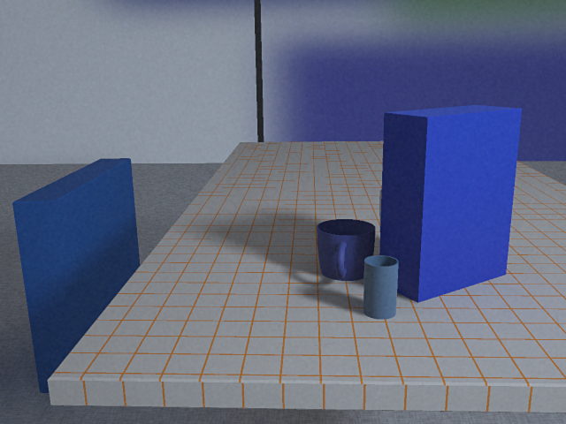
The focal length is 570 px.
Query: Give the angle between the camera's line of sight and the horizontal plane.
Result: 15°
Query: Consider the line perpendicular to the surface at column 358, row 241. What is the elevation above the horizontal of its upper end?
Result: 1°
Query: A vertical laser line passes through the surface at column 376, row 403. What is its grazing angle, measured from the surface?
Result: 0°
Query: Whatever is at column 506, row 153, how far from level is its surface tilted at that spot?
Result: 90°
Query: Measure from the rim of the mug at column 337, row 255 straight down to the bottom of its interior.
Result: 6 cm
